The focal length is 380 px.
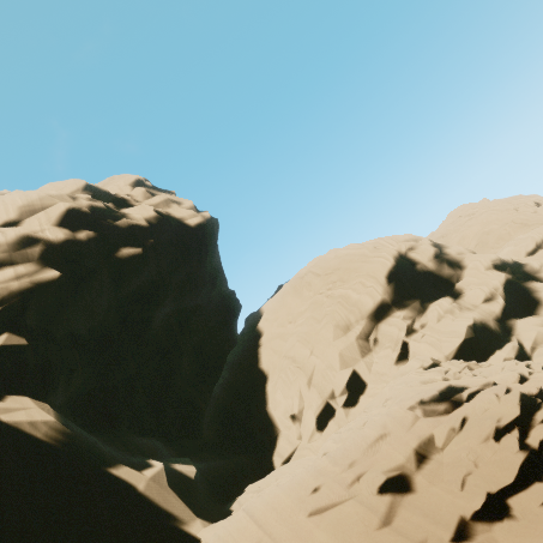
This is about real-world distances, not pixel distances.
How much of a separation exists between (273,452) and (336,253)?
547 inches

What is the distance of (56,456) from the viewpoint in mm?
15505

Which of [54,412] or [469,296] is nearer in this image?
[54,412]

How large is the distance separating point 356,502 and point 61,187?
120 ft

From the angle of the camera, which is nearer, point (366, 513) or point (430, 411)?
point (366, 513)

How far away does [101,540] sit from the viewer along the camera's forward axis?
14086 millimetres

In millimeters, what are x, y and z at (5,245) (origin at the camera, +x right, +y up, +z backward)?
(-16378, 1642, -22632)

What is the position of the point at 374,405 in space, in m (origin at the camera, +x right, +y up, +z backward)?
(4.42, -5.79, -17.39)

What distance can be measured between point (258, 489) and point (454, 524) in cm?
868

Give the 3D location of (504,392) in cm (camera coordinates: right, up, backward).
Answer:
(753, -390, -1322)

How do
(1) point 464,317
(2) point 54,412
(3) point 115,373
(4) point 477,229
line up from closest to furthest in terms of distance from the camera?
(2) point 54,412, (1) point 464,317, (3) point 115,373, (4) point 477,229

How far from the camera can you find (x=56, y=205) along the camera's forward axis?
2855 cm

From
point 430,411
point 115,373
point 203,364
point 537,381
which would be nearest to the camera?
point 430,411

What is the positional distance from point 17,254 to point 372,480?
74.0ft

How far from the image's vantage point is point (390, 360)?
20.1 m

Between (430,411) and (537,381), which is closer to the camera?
(430,411)

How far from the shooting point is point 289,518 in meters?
11.1

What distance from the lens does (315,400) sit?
65.6 feet

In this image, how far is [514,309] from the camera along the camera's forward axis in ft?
83.1

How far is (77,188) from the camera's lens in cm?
3591

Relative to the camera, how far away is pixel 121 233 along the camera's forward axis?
1194 inches

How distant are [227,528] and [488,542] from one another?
6733 mm

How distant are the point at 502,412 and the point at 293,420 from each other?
10910 mm
